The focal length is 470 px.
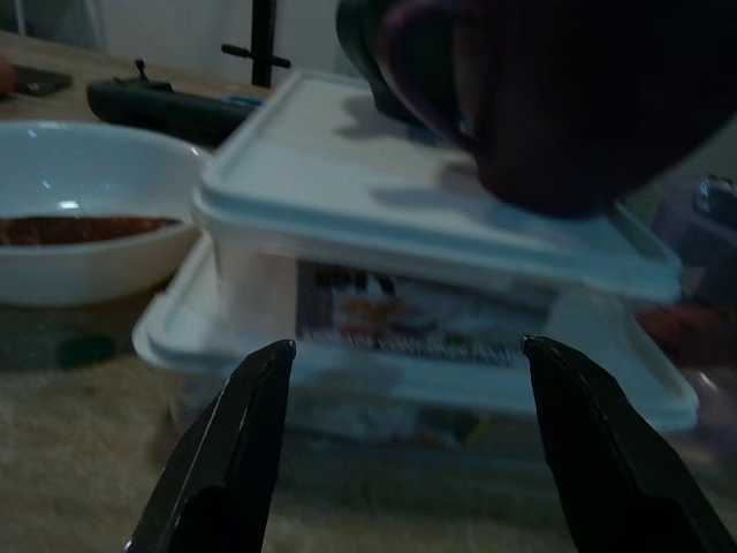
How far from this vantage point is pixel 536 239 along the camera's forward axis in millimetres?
151

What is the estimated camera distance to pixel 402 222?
13.8 centimetres

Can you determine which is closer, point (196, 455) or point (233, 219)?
point (196, 455)

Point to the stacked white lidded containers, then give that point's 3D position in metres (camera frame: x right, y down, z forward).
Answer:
(426,300), at (0.019, 0.010, 0.153)

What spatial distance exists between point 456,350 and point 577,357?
0.07m

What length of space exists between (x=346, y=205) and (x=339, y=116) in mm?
107

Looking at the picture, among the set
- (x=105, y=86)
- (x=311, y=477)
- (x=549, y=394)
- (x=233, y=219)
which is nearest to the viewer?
(x=549, y=394)

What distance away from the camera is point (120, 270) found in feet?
0.73

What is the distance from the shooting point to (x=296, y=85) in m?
0.26

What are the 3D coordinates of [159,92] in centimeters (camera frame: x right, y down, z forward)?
(-20.5, -17.2, 45.6)

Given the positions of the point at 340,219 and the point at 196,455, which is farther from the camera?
the point at 340,219

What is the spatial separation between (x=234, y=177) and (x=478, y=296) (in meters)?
0.09

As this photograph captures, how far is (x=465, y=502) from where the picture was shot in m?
0.18

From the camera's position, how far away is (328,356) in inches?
6.33

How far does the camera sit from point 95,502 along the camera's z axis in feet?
0.50

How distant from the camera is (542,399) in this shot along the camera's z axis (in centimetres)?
9.8

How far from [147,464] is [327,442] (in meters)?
0.07

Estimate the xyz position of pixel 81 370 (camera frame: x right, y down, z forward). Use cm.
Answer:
(-12.1, 4.3, 19.6)
